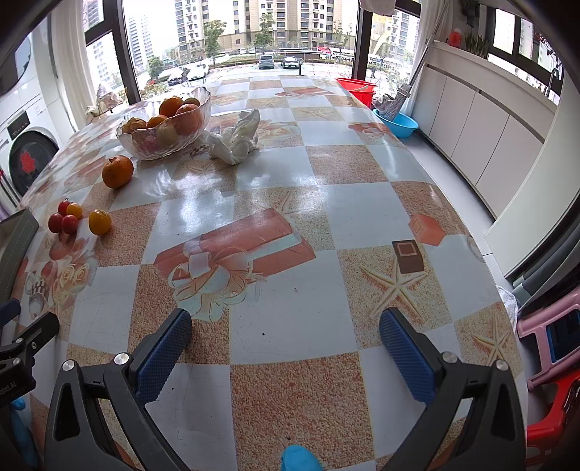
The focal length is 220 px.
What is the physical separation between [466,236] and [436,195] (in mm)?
49

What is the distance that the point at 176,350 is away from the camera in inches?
3.44

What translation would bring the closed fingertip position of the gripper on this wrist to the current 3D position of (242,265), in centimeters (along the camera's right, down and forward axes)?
(-2.6, -2.6, 0.2)

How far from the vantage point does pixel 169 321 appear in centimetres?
9.1

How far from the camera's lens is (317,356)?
0.101m

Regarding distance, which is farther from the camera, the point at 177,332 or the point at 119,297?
the point at 119,297

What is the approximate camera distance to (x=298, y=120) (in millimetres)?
247

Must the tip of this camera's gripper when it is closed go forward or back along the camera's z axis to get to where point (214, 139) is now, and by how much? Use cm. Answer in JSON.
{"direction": "forward", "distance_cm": 3.1}

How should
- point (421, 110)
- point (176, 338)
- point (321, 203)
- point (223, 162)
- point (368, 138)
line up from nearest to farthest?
point (176, 338)
point (321, 203)
point (223, 162)
point (368, 138)
point (421, 110)

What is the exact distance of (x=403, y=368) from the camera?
7.7cm

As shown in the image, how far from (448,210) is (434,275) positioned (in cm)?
7.7

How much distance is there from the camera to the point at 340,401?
0.087m

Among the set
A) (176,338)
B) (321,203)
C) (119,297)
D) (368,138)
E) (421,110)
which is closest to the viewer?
(176,338)

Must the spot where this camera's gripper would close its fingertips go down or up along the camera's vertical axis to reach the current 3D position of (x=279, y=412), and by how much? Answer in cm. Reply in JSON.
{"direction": "down", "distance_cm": 4.2}

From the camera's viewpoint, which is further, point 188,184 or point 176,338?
point 188,184

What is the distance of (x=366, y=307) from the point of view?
0.115 m

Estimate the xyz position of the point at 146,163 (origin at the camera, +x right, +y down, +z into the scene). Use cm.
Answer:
(-16.0, -9.8, 21.0)

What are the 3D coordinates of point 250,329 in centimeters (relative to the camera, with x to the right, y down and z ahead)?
(-1.7, 4.2, 11.0)

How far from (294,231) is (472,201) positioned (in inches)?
55.26

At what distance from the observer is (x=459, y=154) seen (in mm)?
999

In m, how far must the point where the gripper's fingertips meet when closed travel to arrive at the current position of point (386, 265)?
0.068

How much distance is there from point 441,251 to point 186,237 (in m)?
0.181

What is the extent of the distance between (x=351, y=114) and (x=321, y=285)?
26.0cm

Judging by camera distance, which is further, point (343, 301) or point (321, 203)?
point (321, 203)

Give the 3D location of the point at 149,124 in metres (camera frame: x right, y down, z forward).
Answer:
(-0.163, -0.150, 0.203)

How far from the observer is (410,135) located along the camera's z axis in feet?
4.491

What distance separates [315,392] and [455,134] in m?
1.615
